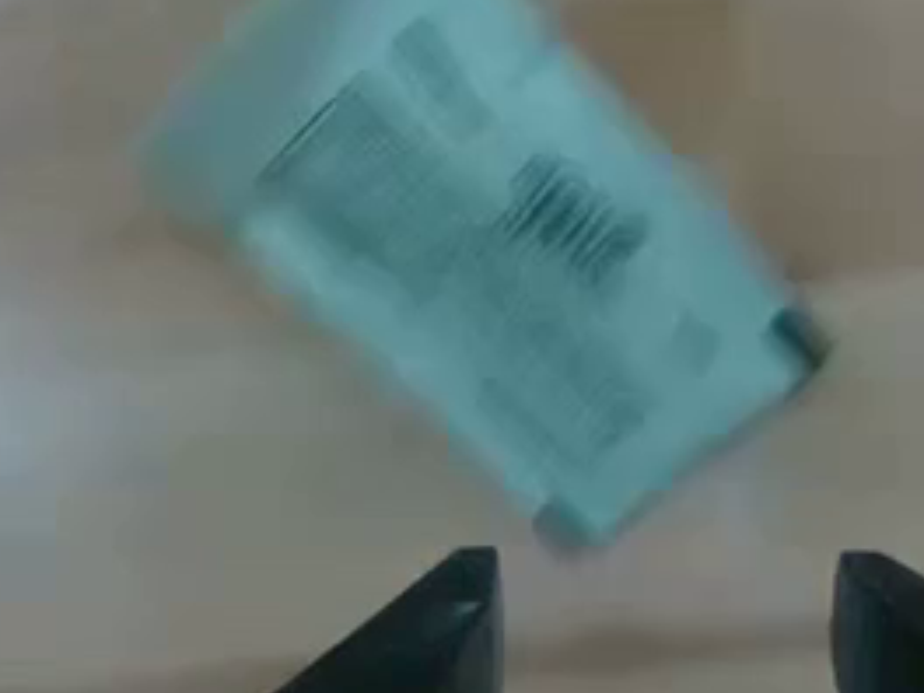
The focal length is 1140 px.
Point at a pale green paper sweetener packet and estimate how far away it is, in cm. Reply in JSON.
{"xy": [414, 159], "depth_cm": 10.7}
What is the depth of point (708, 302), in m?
0.112
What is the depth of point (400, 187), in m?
0.108
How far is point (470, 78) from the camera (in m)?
0.104
